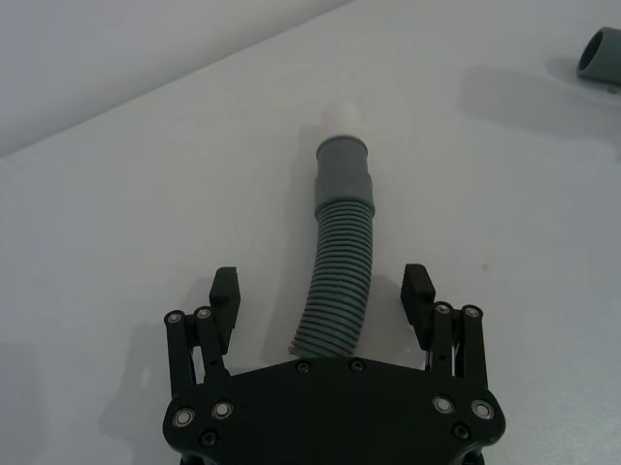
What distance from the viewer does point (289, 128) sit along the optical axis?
23.7 cm

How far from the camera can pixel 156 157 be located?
0.715ft

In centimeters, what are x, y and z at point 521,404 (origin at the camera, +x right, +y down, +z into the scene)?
(9.0, 7.2, 16.0)

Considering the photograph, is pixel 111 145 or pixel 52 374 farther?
pixel 111 145

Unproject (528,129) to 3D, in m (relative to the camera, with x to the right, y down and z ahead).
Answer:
(0.148, -0.071, 0.256)

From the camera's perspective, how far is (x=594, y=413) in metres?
0.163

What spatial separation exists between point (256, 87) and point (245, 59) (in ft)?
0.104

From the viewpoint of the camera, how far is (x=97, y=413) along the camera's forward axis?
15.0 centimetres

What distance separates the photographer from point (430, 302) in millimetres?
155

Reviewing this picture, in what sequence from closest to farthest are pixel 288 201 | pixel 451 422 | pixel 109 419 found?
pixel 451 422 < pixel 109 419 < pixel 288 201

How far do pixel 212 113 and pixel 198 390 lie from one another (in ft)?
0.586

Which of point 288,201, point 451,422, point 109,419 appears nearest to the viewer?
point 451,422

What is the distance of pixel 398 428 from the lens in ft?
0.316

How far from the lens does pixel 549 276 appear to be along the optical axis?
0.638ft

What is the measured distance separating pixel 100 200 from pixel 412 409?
0.183 m

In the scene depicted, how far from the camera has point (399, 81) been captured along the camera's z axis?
0.262 m

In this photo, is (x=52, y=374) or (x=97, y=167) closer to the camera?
(x=52, y=374)

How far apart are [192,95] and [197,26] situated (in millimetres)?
63

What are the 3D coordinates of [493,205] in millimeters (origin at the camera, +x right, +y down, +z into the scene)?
(104, -16, 214)

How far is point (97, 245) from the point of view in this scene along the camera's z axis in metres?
0.187

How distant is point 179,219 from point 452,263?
0.141m

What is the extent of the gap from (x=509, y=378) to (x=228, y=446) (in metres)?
0.129
